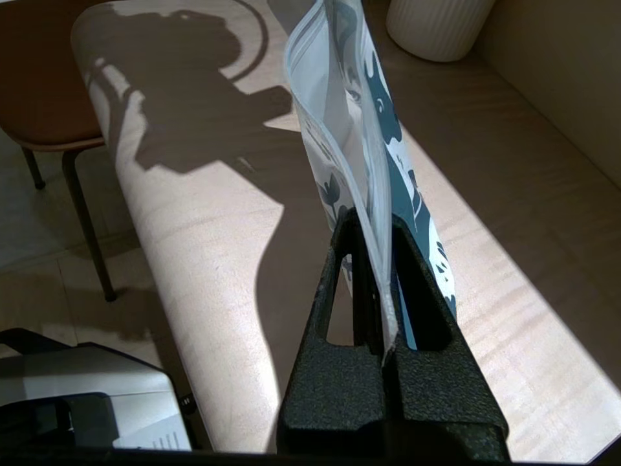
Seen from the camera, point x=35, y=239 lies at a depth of 109.7cm.
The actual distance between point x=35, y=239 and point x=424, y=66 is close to 109.0cm.
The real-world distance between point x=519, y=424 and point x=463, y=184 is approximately 17.1cm.
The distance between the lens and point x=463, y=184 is 31.2cm.
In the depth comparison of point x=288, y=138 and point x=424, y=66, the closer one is point x=288, y=138.
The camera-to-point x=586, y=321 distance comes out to 25.6cm.
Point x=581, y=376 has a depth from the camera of 23.4cm.
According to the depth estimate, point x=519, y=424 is 21.4cm from the camera.
